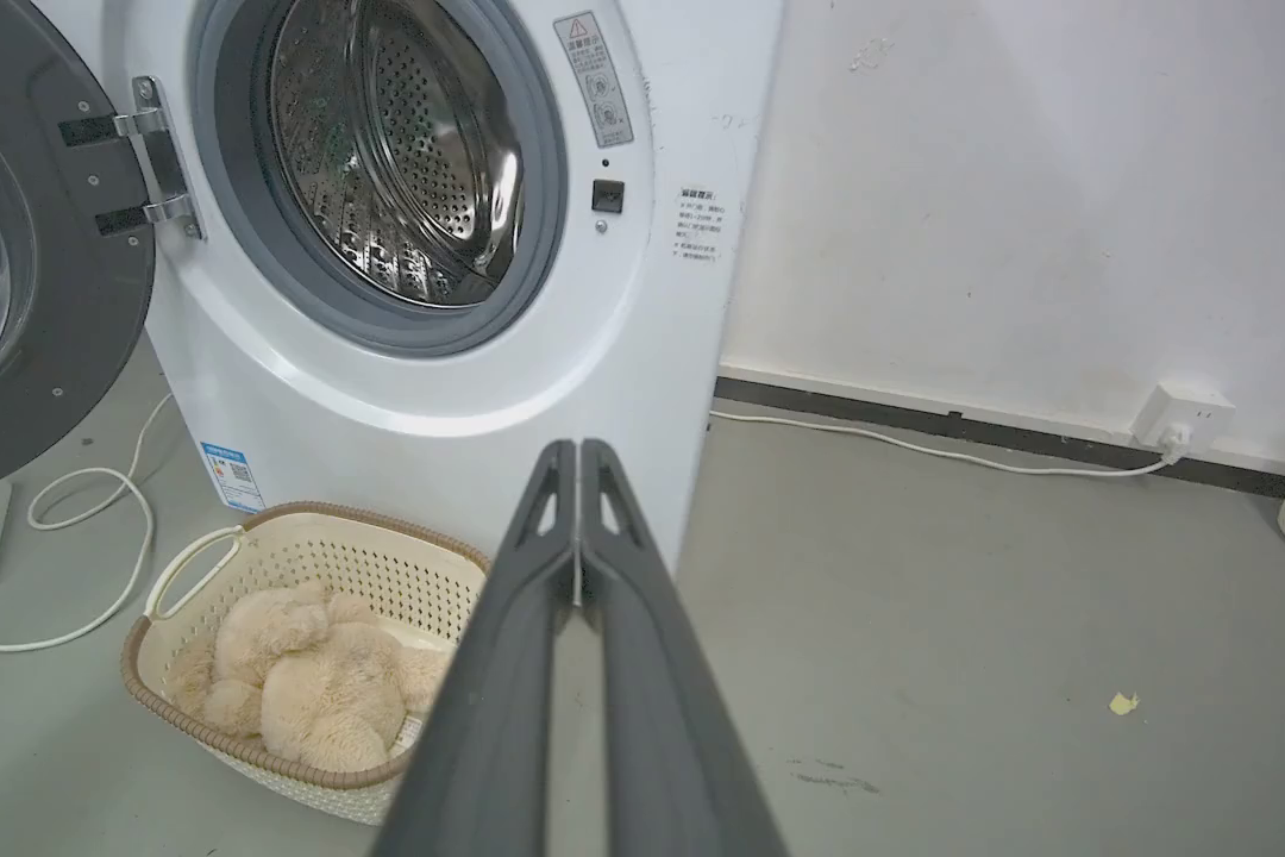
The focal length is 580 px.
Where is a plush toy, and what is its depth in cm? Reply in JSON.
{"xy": [320, 682], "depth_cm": 50.4}
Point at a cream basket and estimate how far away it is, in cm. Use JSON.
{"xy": [378, 557], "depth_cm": 62.8}
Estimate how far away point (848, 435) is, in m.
0.993
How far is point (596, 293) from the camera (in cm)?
46.3
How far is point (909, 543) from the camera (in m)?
0.796
